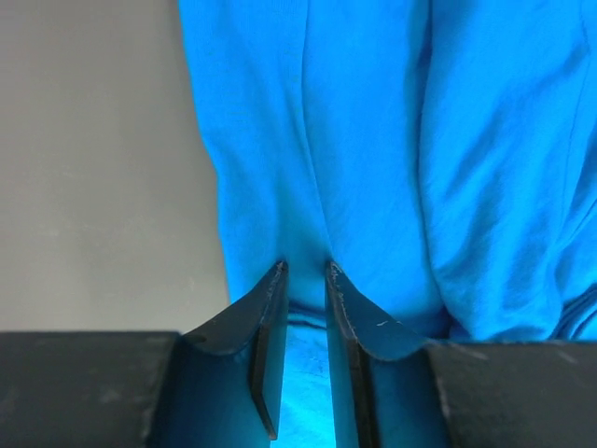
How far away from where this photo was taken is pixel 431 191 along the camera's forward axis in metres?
0.14

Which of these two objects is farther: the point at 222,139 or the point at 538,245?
the point at 538,245

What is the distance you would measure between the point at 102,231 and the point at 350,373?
113 millimetres

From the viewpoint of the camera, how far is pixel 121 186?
5.08 inches

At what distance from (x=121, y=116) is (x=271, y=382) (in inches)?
3.81

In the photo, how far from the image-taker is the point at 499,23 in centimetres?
11.8

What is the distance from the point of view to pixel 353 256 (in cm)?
15.1

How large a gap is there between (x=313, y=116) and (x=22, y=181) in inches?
4.01

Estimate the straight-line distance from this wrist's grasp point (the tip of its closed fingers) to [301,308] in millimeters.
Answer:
18

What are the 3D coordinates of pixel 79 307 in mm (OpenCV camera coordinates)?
(-89, 33, 144)

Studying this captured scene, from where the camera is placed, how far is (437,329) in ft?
0.57

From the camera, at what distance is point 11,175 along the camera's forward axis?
122 mm

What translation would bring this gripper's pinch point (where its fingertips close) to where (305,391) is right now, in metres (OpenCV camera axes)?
(0.000, 0.061, 0.025)

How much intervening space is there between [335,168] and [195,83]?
2.18 inches

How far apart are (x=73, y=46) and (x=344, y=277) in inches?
4.42

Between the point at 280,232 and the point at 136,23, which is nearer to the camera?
the point at 136,23

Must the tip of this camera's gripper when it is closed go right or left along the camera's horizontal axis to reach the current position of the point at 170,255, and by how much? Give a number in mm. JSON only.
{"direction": "left", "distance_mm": 53}

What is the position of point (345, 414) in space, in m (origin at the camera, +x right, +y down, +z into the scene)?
(0.008, 0.037, 0.071)

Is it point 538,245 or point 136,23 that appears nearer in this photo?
point 136,23

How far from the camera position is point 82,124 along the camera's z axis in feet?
0.39

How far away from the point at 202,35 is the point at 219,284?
0.09 m

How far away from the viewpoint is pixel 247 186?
0.432 feet

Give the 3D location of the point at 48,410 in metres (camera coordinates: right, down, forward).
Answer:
(-0.021, 0.015, 0.030)

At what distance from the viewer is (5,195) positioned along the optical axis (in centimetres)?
12.4

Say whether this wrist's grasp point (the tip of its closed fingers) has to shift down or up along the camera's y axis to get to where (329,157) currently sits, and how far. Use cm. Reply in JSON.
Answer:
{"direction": "up", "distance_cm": 4.3}
